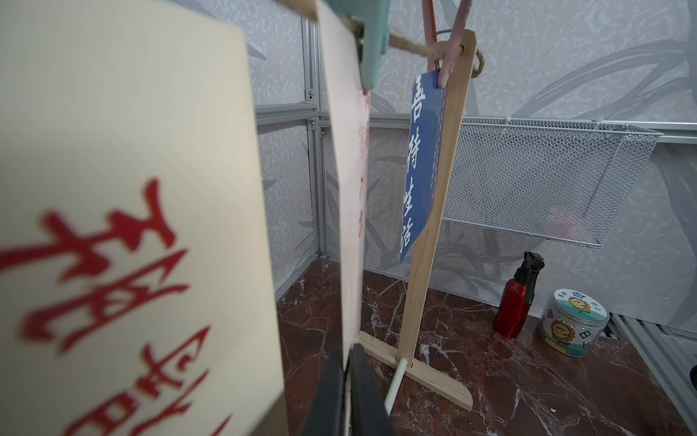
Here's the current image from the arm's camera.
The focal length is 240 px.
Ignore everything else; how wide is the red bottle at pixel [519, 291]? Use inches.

approximately 2.1 in

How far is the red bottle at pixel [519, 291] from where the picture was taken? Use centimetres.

approximately 46.1 cm

